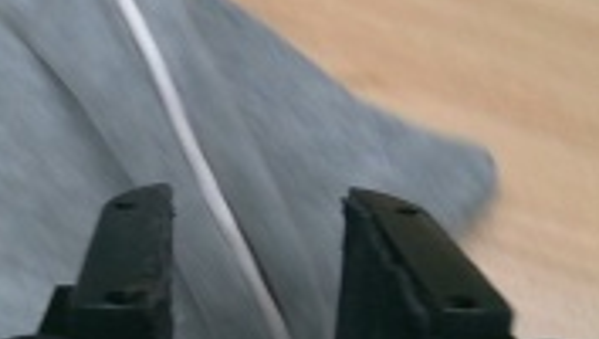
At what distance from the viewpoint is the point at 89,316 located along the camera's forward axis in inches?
2.83

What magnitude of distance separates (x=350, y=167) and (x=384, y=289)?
7.7 cm

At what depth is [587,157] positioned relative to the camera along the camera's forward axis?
17.5 centimetres

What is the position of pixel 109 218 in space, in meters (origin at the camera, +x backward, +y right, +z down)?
(-0.092, -0.024, 0.006)

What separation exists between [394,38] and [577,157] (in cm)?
5.0

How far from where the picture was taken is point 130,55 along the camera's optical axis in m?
0.137

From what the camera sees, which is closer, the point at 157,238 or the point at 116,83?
the point at 157,238

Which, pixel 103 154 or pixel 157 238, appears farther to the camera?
pixel 103 154

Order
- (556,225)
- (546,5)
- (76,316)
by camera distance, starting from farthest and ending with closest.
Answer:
(546,5)
(556,225)
(76,316)

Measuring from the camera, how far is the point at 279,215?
0.134 meters

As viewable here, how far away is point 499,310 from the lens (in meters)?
0.076

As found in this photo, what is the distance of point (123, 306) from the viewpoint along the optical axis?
72 mm

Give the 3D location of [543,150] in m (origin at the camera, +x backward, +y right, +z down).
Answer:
(-0.175, 0.054, -0.004)

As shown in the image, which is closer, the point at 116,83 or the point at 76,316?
the point at 76,316

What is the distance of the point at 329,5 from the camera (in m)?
0.192

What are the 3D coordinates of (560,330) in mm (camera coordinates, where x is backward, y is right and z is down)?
(-152, 51, 32)

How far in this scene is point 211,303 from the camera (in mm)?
126

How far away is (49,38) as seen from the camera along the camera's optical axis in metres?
0.153

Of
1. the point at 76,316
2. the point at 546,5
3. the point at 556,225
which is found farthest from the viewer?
the point at 546,5

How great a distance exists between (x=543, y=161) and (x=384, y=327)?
0.329 feet

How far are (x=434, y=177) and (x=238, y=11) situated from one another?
6.1 cm

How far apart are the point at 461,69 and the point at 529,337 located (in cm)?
6.7
